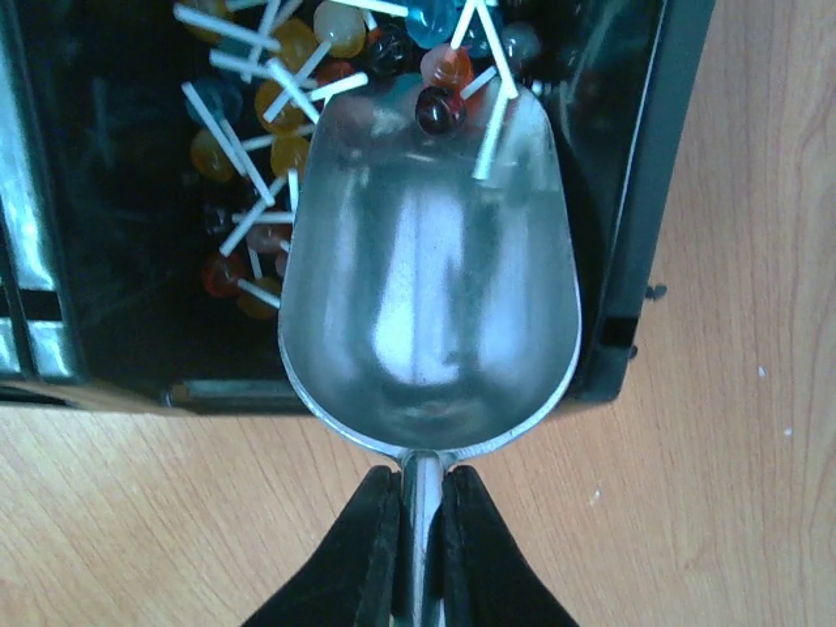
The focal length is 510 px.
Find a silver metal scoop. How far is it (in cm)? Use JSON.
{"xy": [431, 323], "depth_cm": 10.6}
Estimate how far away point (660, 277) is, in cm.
18.4
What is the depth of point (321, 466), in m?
0.208
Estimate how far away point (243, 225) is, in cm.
14.8
